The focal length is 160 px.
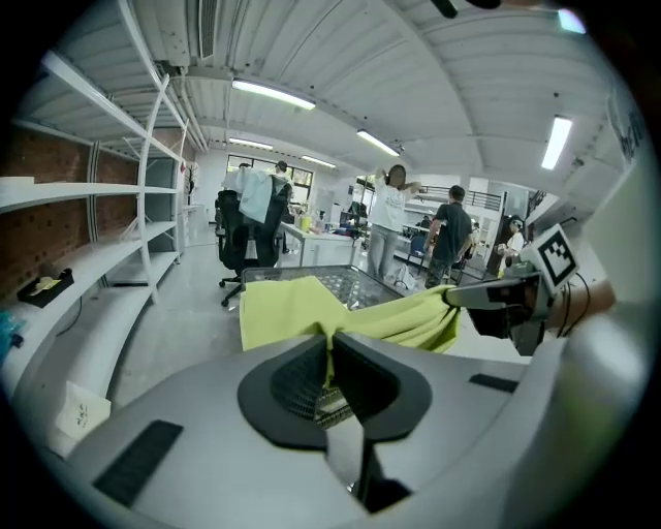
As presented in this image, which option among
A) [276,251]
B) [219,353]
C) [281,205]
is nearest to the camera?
[219,353]

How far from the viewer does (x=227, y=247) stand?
1.15 metres

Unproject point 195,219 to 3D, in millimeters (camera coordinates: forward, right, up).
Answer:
(2991, -3146, 944)

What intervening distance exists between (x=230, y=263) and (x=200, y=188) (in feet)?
15.51

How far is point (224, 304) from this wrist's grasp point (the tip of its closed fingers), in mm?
1521

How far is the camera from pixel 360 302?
1.888ft

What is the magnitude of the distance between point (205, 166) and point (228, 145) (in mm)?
1015

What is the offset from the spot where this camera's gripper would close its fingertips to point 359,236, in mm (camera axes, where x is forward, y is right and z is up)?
(1191, 265, 251)

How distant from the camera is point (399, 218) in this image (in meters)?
1.63

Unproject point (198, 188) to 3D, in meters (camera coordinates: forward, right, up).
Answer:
(3.787, -4.032, 2.210)

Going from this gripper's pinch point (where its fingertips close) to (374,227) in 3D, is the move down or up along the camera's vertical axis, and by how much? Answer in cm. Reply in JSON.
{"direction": "up", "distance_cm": 41.5}

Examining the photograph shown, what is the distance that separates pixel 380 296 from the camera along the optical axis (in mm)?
636

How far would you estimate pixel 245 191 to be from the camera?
2.943 ft

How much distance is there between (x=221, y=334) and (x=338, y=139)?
446.8cm

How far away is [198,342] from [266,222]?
1.05 meters

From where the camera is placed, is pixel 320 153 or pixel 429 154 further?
pixel 320 153

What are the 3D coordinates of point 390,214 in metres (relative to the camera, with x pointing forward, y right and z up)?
(1.605, 0.692, 0.493)

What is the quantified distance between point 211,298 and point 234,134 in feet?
14.29

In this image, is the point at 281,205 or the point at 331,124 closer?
the point at 281,205

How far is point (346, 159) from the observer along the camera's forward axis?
4.46 metres

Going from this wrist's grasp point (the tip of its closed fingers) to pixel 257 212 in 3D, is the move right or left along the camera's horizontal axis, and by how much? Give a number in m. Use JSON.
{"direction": "left", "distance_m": 0.487}

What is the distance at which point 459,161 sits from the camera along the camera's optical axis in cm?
264.2

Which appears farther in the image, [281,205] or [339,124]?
[339,124]

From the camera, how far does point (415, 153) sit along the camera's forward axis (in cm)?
309.0

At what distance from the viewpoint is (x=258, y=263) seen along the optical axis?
4.047 feet

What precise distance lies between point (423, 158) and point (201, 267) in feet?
16.94

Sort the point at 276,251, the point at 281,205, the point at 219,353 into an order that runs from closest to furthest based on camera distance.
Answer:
1. the point at 219,353
2. the point at 281,205
3. the point at 276,251
